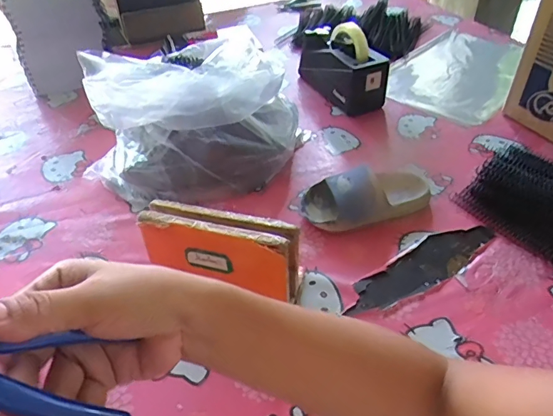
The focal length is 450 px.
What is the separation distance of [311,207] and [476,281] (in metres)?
0.222

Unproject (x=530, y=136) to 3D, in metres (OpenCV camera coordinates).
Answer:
(0.413, -0.115, 0.726)

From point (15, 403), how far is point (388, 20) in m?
1.173

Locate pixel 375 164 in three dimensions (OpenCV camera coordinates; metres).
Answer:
(0.158, -0.069, 0.710)

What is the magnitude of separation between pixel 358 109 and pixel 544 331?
462mm

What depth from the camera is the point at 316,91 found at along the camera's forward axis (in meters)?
0.882

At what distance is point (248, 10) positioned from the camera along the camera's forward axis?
1.362 meters

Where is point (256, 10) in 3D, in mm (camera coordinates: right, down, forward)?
(-61, -596, 1347)

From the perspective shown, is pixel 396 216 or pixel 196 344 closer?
pixel 196 344

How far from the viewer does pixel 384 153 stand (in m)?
0.726

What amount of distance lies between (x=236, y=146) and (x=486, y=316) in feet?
1.190

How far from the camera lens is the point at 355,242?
575mm

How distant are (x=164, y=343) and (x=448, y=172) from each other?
0.553 meters

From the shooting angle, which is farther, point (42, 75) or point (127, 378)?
point (42, 75)

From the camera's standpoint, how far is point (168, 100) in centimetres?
52.2

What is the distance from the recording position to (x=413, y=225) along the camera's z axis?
0.584 metres

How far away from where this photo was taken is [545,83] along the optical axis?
698 millimetres

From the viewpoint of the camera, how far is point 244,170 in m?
0.624

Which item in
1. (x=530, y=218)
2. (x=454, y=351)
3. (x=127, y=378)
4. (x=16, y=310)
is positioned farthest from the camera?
(x=530, y=218)

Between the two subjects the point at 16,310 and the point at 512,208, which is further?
the point at 512,208

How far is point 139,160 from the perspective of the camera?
1.997 ft

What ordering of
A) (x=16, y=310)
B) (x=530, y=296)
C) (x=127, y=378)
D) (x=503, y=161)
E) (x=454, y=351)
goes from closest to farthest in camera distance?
(x=16, y=310) → (x=127, y=378) → (x=454, y=351) → (x=530, y=296) → (x=503, y=161)

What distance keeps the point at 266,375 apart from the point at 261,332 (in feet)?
0.105
